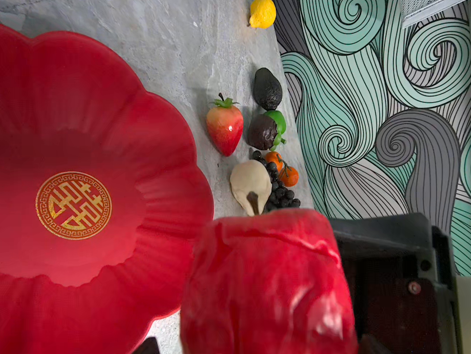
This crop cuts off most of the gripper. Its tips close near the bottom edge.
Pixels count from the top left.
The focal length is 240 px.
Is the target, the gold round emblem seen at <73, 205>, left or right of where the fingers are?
left

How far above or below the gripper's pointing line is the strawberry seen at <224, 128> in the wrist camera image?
up 0.022 meters

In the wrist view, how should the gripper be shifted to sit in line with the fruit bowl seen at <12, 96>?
left 0.185 meters, then up 0.075 meters

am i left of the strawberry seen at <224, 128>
no

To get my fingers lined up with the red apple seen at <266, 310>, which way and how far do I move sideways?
right 0.003 meters

